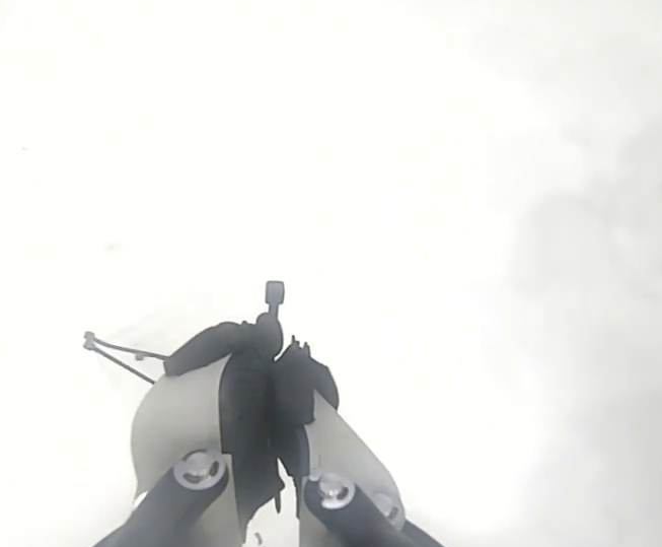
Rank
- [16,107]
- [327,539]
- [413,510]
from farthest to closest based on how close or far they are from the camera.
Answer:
[16,107]
[413,510]
[327,539]

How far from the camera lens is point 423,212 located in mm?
290

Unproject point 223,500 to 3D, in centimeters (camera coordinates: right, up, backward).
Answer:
(-2.2, -4.6, -8.1)

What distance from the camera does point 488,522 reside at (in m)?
0.262

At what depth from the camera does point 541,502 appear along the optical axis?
0.265 metres

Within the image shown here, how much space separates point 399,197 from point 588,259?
0.113 m

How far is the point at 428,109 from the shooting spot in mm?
299

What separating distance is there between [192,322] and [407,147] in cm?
16.5

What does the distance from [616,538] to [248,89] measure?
1.137 feet

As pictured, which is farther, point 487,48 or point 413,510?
point 487,48

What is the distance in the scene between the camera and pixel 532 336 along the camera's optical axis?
28.1 cm

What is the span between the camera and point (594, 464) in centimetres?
27.0

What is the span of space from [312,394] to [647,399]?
252mm

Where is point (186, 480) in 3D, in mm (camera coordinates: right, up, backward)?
(-29, -41, -80)

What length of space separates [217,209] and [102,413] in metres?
0.150

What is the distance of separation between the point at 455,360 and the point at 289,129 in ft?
0.561

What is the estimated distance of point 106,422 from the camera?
0.865 feet

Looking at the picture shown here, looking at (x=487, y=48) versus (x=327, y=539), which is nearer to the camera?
(x=327, y=539)

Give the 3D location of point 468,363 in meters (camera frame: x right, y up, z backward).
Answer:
(0.081, -0.058, -0.277)

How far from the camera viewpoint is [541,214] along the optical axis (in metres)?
0.291

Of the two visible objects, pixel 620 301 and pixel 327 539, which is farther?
pixel 620 301

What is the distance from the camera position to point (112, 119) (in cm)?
29.4

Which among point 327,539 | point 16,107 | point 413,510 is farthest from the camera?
point 16,107
